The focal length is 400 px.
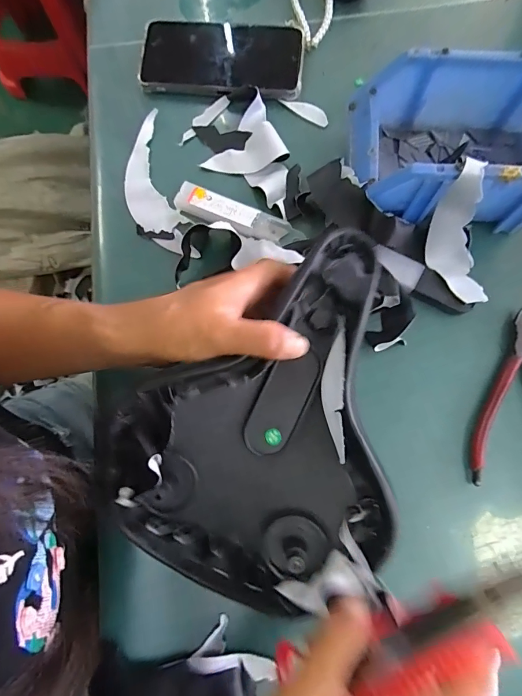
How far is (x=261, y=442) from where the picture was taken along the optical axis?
259 mm

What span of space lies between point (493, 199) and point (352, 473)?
256 millimetres

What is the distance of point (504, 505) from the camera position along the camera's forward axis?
0.314 m

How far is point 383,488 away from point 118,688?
0.740ft

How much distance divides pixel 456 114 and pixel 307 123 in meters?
0.140

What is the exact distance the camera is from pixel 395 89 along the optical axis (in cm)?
35.6

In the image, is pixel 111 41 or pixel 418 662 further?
pixel 111 41

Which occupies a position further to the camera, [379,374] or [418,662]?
[379,374]

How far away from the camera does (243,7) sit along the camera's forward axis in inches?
17.80

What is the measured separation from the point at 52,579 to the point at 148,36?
1.616 ft

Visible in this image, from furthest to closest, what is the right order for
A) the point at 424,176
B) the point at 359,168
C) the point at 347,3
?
1. the point at 347,3
2. the point at 359,168
3. the point at 424,176

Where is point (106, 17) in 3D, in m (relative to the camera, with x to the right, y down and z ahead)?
(-0.174, -0.372, 0.442)

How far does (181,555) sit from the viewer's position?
10.61 inches

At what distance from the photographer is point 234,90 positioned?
0.401 meters

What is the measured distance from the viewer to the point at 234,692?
0.885ft

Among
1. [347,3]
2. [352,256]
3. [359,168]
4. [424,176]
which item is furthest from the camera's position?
[347,3]

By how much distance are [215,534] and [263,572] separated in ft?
0.125

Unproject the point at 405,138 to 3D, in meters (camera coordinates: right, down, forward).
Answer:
(0.141, -0.205, 0.394)

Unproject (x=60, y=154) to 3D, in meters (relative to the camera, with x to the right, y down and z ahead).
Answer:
(-0.431, -0.414, 0.842)

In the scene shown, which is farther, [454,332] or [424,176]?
[454,332]

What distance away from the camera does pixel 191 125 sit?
402mm

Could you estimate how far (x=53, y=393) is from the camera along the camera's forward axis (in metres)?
0.463

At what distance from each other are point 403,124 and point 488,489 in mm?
338
